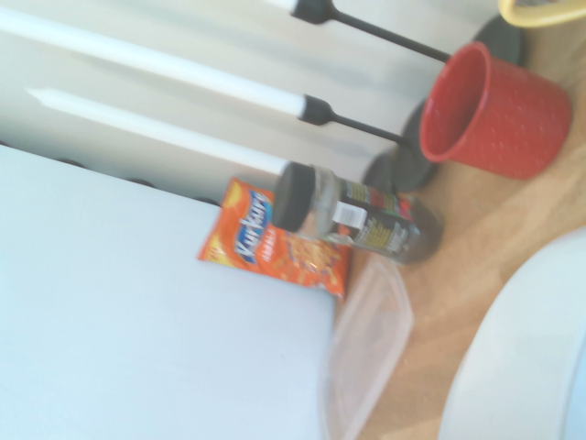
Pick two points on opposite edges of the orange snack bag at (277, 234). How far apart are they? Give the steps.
Physical size ≈ 18.3 cm
Edge pixels: (218, 219), (349, 253)
Size in the image = sqrt((349 - 218)^2 + (253 - 219)^2) = 135 px
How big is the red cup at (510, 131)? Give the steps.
Physical size ≈ 10.9 cm
Edge pixels: (432, 89), (555, 156)
Size in the image = sqrt((555 - 432)^2 + (156 - 89)^2) = 140 px
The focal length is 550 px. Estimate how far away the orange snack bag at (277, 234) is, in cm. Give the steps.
Depth = focal length * physical size / size in the image = 550 * 18.3 / 135 = 74.6 cm
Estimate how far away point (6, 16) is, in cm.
58.5
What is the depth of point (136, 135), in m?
0.773
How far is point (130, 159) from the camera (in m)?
0.813
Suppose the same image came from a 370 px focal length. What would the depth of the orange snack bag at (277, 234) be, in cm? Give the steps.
Depth = focal length * physical size / size in the image = 370 * 18.3 / 135 = 50.2 cm
